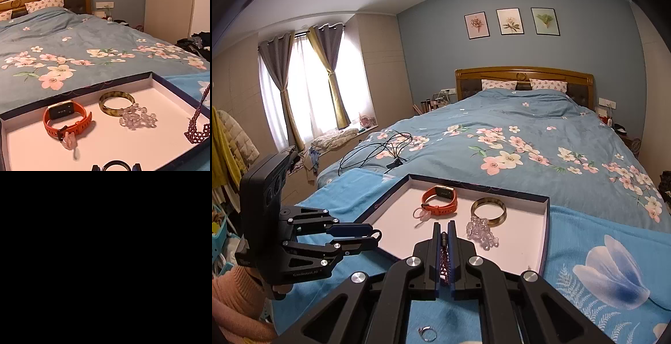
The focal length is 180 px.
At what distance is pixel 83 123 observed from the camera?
0.793 ft

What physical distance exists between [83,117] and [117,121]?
53mm

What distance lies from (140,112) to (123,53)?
2.012 feet

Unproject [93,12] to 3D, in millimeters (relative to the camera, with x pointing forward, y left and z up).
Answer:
(2280, 167, 990)

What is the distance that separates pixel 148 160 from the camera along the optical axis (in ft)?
0.659

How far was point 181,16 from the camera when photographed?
1.930m

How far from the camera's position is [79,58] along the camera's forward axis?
30.94 inches

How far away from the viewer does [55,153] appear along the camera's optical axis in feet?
0.699

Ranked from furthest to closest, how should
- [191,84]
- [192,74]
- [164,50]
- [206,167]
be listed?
[164,50], [192,74], [191,84], [206,167]

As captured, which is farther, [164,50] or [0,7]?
[0,7]

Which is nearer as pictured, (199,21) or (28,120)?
(28,120)

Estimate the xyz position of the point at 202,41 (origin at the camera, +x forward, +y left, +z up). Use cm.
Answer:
(150.9, -90.9, 46.6)

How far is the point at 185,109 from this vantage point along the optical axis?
11.40 inches

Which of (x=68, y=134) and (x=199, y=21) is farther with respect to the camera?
(x=199, y=21)

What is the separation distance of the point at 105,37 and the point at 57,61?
0.523m

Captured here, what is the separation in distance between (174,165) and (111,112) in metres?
0.132

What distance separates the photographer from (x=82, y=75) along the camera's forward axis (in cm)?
55.2

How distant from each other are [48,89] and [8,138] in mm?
245

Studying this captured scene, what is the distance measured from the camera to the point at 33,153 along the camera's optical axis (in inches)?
8.31

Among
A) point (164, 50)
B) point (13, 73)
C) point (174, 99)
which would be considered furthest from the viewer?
point (164, 50)

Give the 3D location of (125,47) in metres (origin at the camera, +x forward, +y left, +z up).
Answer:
(0.929, -0.102, 0.200)

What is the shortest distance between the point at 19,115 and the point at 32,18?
170.3cm

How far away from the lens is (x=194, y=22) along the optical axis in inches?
69.80
